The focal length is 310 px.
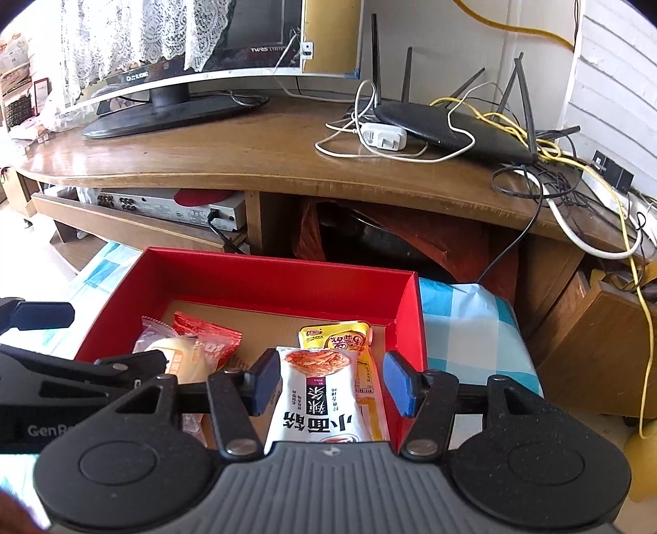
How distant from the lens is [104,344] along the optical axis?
0.715 ft

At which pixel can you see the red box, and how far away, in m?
(279, 275), 0.288 m

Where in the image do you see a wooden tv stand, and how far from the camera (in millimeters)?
(255, 152), 317 millimeters

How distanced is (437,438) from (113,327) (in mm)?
285

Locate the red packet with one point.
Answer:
[205,335]

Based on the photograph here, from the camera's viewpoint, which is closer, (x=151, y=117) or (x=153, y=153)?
(x=153, y=153)

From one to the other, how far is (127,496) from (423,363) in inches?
7.69

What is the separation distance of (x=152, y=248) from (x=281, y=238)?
0.169 metres

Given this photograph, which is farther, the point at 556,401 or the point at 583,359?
the point at 556,401

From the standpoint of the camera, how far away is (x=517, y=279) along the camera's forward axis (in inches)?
17.14

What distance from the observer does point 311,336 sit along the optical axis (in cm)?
28.2

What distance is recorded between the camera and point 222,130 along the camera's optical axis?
15.52 inches

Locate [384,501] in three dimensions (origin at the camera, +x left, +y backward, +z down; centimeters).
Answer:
(-0.9, -4.2, 3.7)

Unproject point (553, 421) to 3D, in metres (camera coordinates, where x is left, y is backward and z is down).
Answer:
(-0.054, -0.055, 0.033)

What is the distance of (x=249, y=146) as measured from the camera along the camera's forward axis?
13.18 inches

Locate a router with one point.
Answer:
[487,139]

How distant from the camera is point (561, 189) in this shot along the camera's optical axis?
0.882 ft

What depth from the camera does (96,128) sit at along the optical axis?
0.475 m

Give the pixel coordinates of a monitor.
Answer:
[173,78]

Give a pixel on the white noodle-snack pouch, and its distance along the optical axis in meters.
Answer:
(316, 390), 0.205 meters

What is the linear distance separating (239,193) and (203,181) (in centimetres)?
8.5

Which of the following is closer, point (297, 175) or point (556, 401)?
point (297, 175)

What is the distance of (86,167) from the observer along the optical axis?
33.4cm
